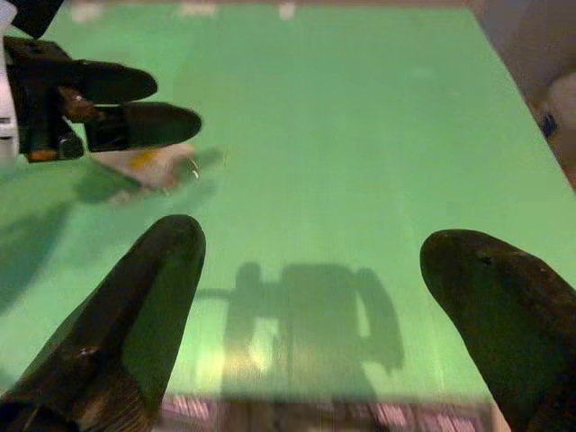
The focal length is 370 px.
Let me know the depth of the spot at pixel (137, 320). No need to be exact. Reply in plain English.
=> Close to 0.06 m.
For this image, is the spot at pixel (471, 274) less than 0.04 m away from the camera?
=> no
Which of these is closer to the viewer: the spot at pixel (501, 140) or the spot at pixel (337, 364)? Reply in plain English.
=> I'd say the spot at pixel (337, 364).
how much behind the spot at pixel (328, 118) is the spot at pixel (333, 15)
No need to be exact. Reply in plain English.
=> It's 0.11 m deeper.
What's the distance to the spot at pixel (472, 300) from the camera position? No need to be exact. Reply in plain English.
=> Looks like 0.08 m.
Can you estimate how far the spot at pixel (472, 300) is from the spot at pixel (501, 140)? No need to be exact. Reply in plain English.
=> Just about 0.30 m.
